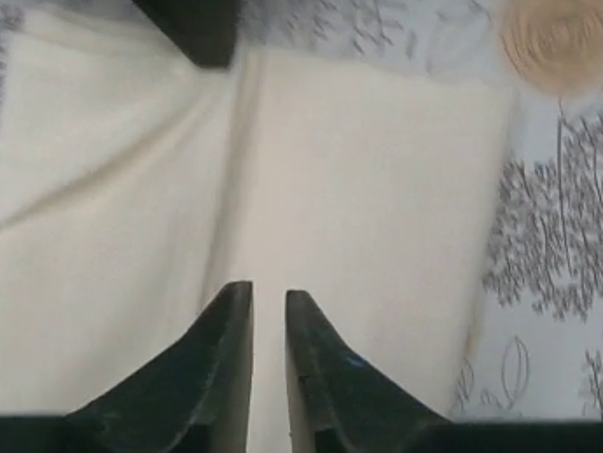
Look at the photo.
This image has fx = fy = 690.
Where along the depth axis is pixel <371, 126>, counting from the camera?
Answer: approx. 23 cm
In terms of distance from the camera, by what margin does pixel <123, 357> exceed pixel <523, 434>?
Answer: approx. 20 cm
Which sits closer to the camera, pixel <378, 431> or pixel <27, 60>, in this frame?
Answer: pixel <378, 431>
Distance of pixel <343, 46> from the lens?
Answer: approx. 23 cm
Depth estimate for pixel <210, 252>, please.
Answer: approx. 23 cm
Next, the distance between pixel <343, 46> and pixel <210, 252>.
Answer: approx. 8 cm
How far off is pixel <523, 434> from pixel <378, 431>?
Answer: approx. 4 cm
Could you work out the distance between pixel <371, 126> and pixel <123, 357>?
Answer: approx. 11 cm
